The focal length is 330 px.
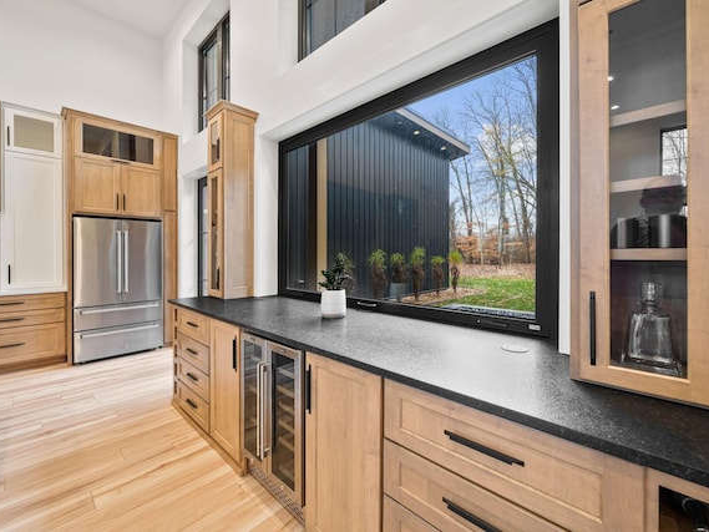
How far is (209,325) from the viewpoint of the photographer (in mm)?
2087

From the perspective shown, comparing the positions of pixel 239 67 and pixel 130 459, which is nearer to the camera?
pixel 130 459

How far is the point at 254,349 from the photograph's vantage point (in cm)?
169

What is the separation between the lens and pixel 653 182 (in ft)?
2.75

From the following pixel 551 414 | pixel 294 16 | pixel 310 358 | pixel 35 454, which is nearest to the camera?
pixel 551 414

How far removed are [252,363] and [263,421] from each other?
0.29 meters

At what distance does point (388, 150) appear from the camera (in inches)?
85.5

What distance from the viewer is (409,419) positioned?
39.4 inches

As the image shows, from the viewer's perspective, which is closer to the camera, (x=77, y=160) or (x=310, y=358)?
(x=310, y=358)

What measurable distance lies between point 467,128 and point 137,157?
411 cm

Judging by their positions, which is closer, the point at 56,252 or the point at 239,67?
the point at 239,67

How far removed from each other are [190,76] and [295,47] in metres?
2.43

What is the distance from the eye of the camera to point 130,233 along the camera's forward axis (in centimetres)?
389

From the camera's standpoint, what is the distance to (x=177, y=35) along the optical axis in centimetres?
431

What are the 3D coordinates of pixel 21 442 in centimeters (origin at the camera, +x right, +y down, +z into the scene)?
(-214, 114, 216)

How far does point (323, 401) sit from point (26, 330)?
3.92 m

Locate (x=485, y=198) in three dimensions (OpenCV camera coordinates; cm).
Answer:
(67, -34, 165)

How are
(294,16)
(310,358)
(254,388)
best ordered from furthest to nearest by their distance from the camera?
(294,16)
(254,388)
(310,358)

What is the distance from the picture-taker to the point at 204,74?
170 inches

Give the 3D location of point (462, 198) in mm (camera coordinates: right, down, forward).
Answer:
(589, -363, 1746)

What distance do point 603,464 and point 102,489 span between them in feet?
7.36

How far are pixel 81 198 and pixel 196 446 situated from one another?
3162 mm

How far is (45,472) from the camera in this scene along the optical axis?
1.86 m
